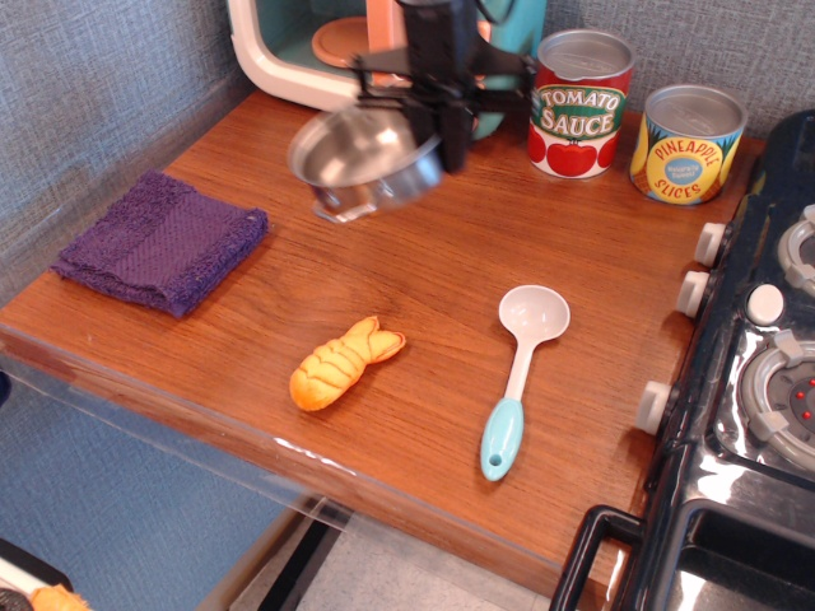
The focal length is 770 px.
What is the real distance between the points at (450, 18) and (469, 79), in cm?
3.6
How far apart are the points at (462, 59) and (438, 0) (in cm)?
4.1
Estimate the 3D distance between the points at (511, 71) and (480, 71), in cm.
1.6
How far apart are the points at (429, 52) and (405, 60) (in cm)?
2.5
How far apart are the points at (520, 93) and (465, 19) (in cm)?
4.8
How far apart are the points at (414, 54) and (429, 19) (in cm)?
2.2
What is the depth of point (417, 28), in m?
0.389
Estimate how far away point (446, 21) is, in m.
0.382
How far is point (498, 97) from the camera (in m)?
0.417
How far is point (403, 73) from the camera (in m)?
0.413
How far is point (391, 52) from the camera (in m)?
0.426
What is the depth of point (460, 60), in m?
0.399
